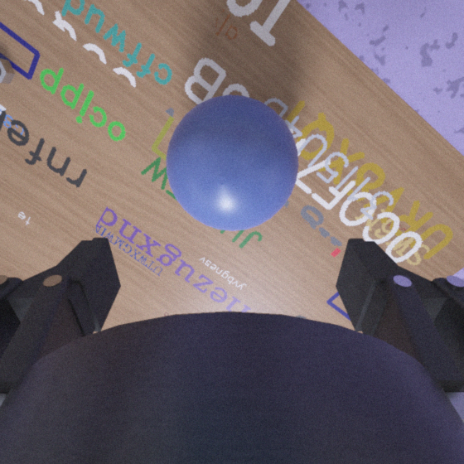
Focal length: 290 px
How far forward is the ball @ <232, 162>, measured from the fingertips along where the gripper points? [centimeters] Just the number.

2.7

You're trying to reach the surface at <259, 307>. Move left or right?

right

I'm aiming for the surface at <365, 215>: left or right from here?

right

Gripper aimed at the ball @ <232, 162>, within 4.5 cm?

yes

